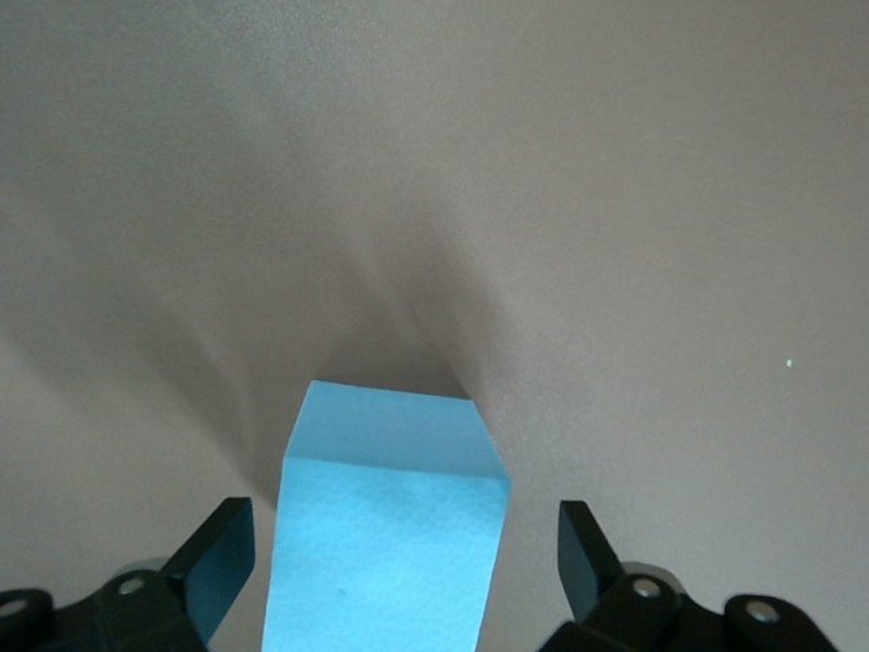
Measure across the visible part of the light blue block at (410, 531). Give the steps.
Physical size ≈ 5.7 cm
Edge pixels: (278, 515), (497, 542)
Apparent size = √((497 − 278)² + (542 − 515)²) = 221 px
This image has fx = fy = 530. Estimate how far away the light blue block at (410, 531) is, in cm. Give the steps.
Distance from the camera = focal length × physical size / apparent size = 530 × 5.7 / 221 = 13.7 cm
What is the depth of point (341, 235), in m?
0.176
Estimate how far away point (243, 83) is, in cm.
16.3
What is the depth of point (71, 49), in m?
0.156
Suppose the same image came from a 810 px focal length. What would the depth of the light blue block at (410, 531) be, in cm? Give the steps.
Distance from the camera = focal length × physical size / apparent size = 810 × 5.7 / 221 = 20.9 cm
